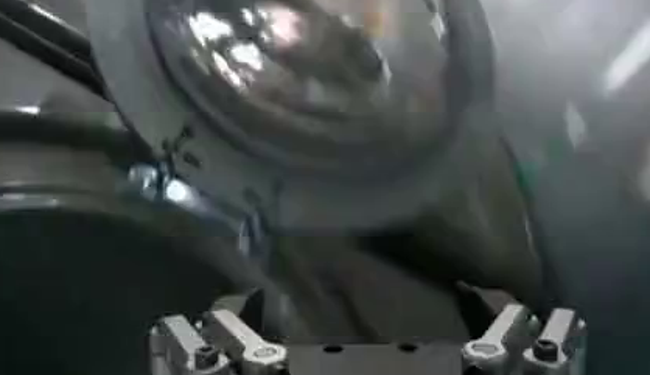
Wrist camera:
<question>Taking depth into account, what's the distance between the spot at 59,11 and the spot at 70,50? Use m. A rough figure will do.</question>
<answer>0.05</answer>
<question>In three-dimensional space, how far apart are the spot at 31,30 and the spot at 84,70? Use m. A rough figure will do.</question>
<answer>0.08</answer>
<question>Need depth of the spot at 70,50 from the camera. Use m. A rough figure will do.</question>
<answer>0.62</answer>
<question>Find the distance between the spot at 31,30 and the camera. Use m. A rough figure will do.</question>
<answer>0.62</answer>
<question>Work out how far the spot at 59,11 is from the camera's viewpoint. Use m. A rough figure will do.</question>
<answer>0.62</answer>
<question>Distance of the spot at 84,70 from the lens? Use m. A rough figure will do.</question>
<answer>0.62</answer>
